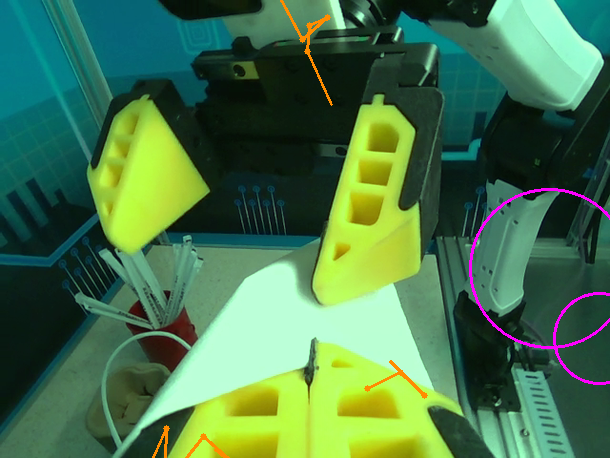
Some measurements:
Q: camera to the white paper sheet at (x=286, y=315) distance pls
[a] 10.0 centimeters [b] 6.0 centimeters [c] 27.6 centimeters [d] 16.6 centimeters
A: [a] 10.0 centimeters
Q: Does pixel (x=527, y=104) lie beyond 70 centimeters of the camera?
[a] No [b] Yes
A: [a] No
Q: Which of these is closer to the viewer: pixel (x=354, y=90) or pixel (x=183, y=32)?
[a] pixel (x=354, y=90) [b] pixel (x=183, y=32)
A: [a] pixel (x=354, y=90)
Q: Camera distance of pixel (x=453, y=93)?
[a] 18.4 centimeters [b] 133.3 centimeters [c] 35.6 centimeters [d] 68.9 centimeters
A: [d] 68.9 centimeters
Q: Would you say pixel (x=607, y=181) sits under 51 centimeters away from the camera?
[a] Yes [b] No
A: [b] No
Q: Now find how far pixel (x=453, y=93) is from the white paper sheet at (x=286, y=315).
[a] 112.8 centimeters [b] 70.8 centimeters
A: [b] 70.8 centimeters
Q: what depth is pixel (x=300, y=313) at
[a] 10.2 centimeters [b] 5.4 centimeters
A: [a] 10.2 centimeters
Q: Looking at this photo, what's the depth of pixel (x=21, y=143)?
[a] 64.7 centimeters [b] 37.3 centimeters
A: [a] 64.7 centimeters
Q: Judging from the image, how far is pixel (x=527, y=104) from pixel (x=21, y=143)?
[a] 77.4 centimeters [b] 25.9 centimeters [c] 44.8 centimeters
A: [a] 77.4 centimeters
